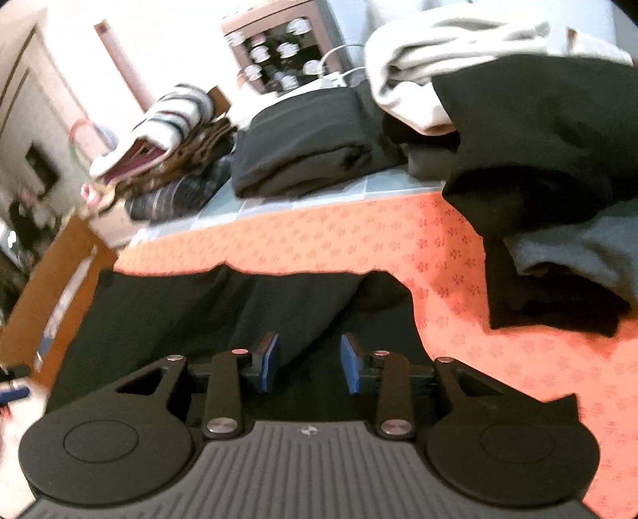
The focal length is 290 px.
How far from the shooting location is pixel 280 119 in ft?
1.280

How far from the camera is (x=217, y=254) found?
39.0 cm

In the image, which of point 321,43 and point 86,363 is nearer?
point 86,363

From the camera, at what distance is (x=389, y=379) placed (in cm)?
7.7

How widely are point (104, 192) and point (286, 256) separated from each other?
321.9 cm

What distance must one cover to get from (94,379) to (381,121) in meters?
0.522

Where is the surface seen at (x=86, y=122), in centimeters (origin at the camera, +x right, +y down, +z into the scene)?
(-215.5, -139.8, 200.2)

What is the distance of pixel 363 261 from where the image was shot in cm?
29.0

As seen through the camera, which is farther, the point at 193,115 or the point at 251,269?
the point at 193,115

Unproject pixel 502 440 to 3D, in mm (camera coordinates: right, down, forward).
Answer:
(40, 36, 44)

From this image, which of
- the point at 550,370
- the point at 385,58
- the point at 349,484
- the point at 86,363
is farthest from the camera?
the point at 86,363

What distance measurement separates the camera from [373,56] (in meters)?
0.265

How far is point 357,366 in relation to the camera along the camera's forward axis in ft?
0.306

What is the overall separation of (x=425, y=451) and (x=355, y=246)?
266 millimetres

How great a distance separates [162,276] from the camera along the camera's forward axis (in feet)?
1.280

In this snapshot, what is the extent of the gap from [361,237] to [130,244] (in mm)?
485

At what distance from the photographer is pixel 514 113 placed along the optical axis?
0.111 m

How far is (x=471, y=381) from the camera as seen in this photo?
0.073 m

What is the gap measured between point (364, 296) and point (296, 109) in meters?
0.299

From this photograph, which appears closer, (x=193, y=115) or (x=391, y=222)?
(x=391, y=222)

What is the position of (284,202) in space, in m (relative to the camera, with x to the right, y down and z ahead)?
(-0.036, -0.091, 0.409)

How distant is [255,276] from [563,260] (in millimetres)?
265

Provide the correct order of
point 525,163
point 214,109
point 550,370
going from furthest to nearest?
point 214,109 → point 550,370 → point 525,163
